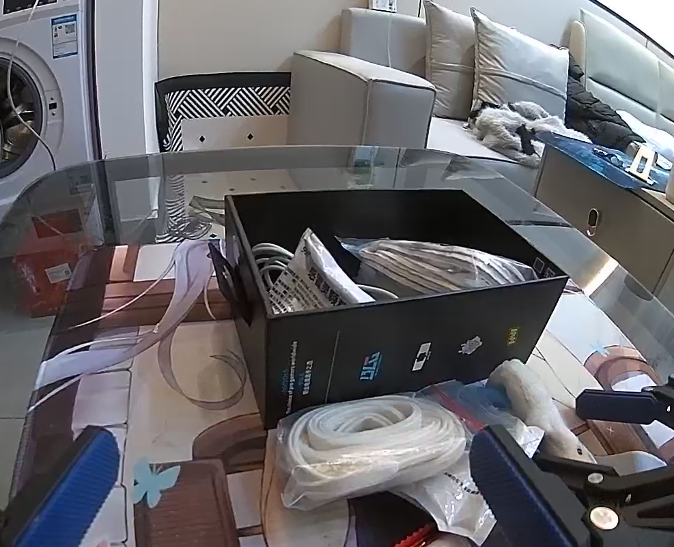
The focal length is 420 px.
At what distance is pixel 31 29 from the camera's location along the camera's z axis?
690mm

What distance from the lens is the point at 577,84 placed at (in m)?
1.570

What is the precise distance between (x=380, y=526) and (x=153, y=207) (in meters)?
0.369

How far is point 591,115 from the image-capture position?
1.458 m

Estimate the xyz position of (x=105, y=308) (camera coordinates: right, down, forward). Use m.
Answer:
(-0.157, 0.022, 0.254)

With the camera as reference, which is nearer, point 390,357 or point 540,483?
point 540,483

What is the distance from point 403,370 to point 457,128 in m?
1.294

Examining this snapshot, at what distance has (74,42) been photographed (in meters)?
0.763

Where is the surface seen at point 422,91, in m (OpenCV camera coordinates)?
(0.210, -0.436, 0.926)

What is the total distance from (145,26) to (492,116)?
102.3 centimetres

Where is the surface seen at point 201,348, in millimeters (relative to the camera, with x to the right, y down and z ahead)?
(-80, 44, 237)

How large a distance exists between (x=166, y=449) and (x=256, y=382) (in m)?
0.057

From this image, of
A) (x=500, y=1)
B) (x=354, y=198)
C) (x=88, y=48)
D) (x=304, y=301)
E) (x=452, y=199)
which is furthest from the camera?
(x=500, y=1)

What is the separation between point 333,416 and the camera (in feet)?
0.599

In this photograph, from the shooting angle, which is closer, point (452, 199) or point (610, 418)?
point (610, 418)

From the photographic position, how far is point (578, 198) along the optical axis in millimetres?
818

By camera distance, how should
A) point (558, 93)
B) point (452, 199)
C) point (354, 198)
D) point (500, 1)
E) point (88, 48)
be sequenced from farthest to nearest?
point (500, 1)
point (558, 93)
point (88, 48)
point (452, 199)
point (354, 198)

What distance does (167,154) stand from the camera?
52.6cm

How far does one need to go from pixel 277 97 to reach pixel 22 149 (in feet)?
3.230

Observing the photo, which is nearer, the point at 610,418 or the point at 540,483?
the point at 540,483

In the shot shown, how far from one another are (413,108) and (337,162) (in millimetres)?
449

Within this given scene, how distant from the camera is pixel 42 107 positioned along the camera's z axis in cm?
81.8

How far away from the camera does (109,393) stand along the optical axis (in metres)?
0.197
